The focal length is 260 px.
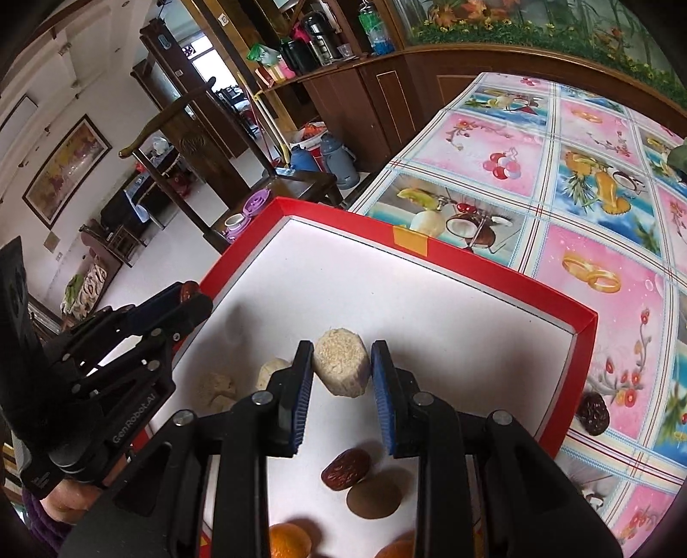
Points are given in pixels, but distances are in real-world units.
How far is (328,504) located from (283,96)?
2.054 meters

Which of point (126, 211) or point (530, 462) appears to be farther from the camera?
point (126, 211)

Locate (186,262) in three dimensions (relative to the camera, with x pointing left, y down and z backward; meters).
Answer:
(1.334, -0.172, -1.999)

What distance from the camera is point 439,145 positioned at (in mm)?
242

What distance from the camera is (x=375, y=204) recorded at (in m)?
0.222

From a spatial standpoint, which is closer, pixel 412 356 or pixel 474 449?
pixel 474 449

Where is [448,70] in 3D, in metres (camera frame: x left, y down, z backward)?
(-0.479, -0.942, -0.811)

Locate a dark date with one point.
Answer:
(593, 414)

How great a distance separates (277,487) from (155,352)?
0.346ft

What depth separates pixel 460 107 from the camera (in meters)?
0.276

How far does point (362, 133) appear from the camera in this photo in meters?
1.333

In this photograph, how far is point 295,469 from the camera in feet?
0.407

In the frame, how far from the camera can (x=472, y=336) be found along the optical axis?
134 mm

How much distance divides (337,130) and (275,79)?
0.589 metres

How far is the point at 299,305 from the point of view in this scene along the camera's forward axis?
0.187 m

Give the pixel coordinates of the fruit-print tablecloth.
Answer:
(580,163)

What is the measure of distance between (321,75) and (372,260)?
140.6 centimetres

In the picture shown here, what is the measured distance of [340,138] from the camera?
1.481m

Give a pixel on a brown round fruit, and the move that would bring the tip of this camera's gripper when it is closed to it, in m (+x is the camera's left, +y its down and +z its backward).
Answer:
(374, 496), offset (-0.014, 0.061, 0.038)

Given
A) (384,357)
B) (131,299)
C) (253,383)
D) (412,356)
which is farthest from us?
(131,299)
